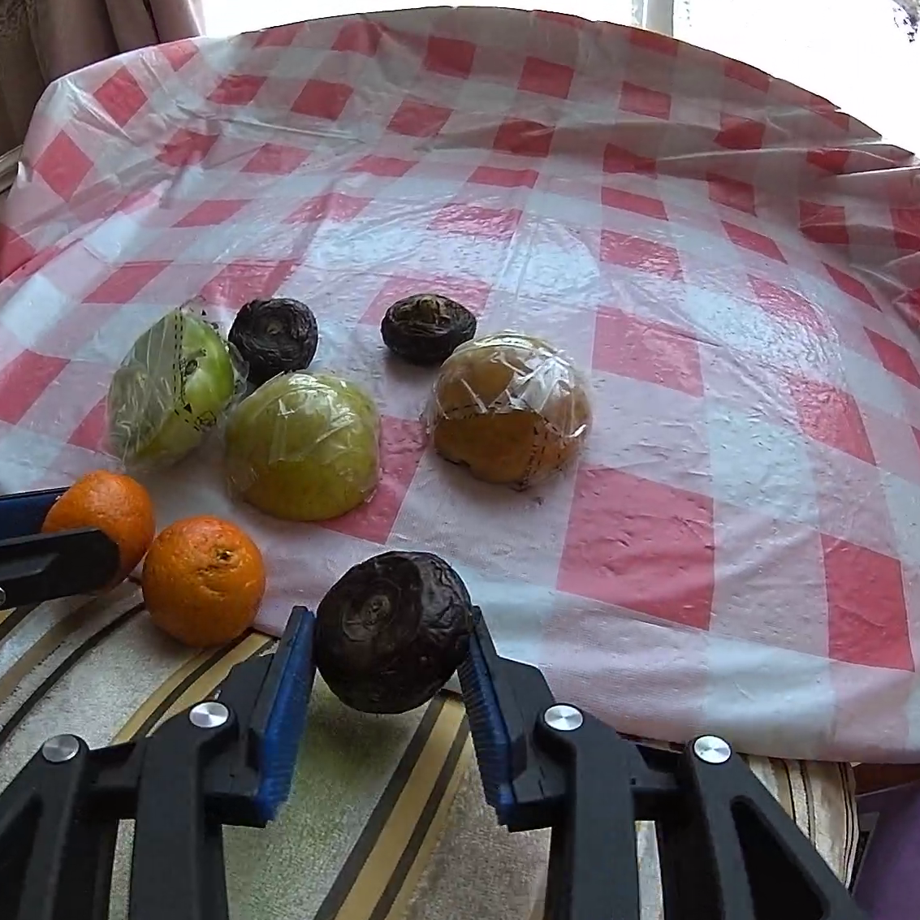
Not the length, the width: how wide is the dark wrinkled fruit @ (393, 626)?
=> around 35 millimeters
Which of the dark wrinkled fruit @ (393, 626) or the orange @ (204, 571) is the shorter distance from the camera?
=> the dark wrinkled fruit
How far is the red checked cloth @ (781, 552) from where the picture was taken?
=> around 145 millimeters
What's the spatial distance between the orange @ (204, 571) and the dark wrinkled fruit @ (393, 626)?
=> around 61 millimeters
